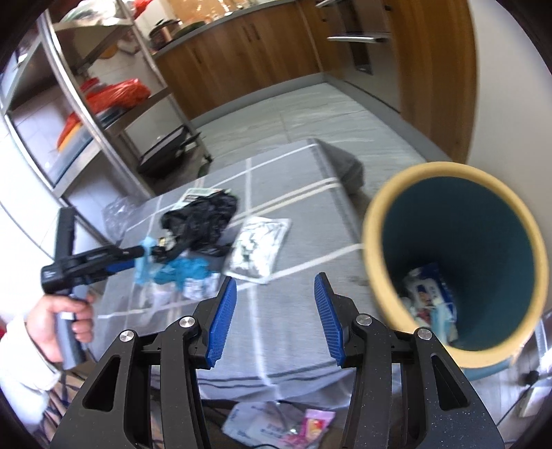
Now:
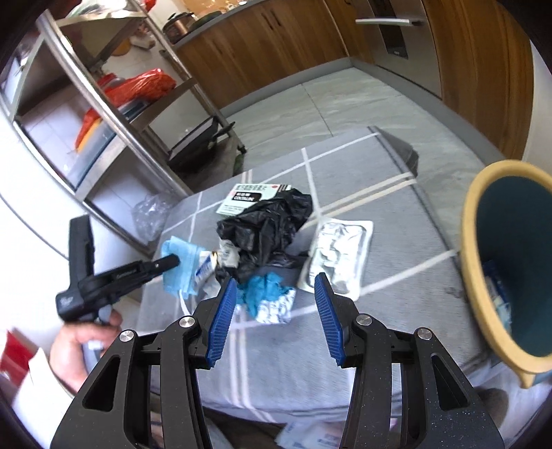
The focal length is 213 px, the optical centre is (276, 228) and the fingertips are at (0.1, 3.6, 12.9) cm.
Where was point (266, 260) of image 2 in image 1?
[190, 245]
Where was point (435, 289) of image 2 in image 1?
[339, 277]
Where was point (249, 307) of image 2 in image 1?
[178, 284]
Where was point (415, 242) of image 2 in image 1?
[326, 236]
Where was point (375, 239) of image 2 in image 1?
[291, 234]
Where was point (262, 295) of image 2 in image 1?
[187, 274]
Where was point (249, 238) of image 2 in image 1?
[179, 227]
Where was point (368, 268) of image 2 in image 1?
[280, 257]
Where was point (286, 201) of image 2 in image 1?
[213, 200]
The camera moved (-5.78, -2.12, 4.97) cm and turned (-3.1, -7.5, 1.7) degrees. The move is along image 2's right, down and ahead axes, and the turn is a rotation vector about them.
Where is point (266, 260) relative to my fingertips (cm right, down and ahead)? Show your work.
Same point in image 1: (190, 245)
Lens distortion: too large to triangulate
Depth ~ 19.7 cm
Right of the camera = (x - centre x) * depth / focal length = (266 - 276) * 19.7 / 213 = -0.9 cm
Down from the camera = (y - centre y) * depth / focal length = (260 - 228) * 19.7 / 213 = 3.0 cm
From the fingertips = (right, down, depth) - fingertips = (-0.9, 3.0, 19.7) - (0.1, 3.6, 12.9) = (-1.0, -0.6, 6.8) cm
If I closed now, would that point be between the fingertips? no
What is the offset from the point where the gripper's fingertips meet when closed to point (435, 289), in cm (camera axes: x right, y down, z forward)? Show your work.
Same point in image 1: (339, 277)
Lens distortion: too large to triangulate
Depth ~ 15.6 cm
Right of the camera ~ 15.3 cm
Down from the camera ~ 5.9 cm
From the fingertips = (right, down, depth) - fingertips = (15.3, 5.9, 15.6) - (0.1, 3.6, 12.9) = (15.2, 2.3, 2.7) cm
If I closed now, would that point be between the fingertips? no
